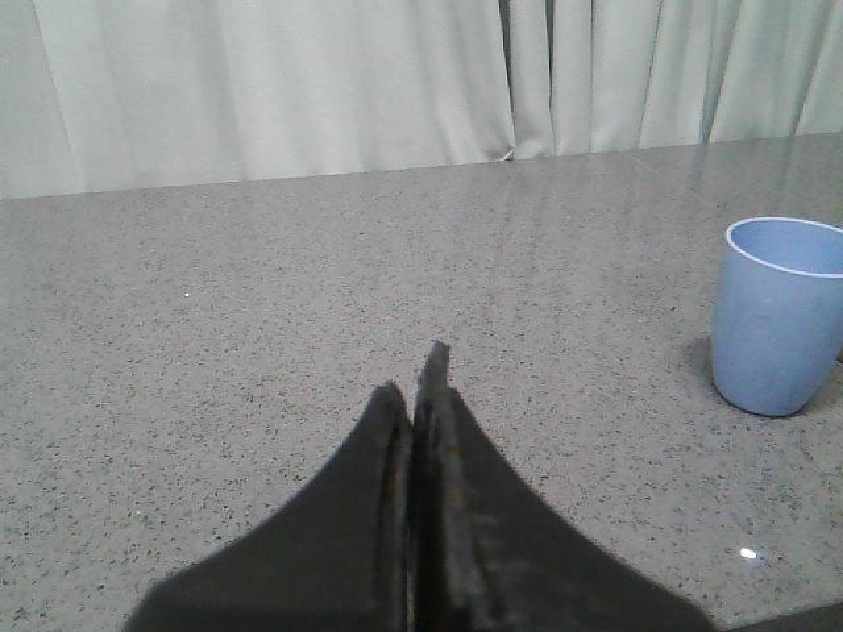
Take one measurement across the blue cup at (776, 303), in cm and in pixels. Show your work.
Physical span ≈ 12.2 cm
Edge pixels: (776, 217), (776, 416)
Span in pixels = 416 - 217 = 199 px
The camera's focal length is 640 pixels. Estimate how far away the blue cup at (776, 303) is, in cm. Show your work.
Distance from the camera = focal length * physical span / span in pixels = 640 * 12.2 / 199 = 39.2 cm
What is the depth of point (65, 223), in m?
0.685
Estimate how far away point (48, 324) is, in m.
0.508
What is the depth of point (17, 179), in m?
0.740
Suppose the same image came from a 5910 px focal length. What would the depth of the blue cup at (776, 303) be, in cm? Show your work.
Distance from the camera = focal length * physical span / span in pixels = 5910 * 12.2 / 199 = 362.3 cm
